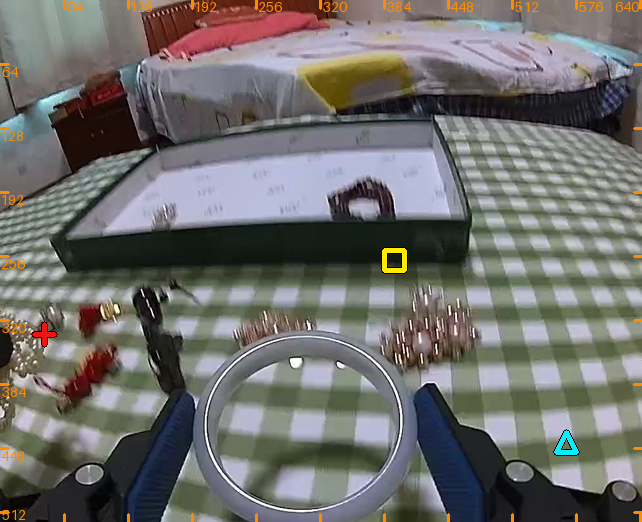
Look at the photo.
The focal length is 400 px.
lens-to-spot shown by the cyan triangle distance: 13 cm
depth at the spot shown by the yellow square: 24 cm
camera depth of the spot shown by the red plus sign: 23 cm
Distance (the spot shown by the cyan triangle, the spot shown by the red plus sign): 33 cm
